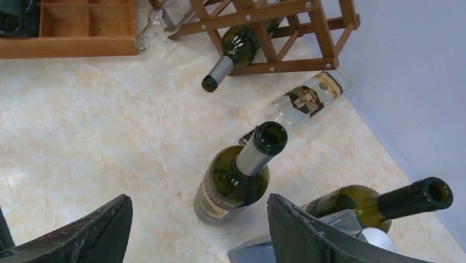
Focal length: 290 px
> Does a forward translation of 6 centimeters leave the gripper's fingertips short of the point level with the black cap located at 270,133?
Yes.
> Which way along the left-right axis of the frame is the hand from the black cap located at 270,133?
Left.
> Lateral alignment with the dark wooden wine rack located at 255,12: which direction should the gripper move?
Right.
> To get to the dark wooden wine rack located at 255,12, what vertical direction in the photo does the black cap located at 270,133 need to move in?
Up.
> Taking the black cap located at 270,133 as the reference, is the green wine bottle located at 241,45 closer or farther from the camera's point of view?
Farther.
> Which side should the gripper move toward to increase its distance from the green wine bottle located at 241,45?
Left.
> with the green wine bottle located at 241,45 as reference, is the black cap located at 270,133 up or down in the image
Down.
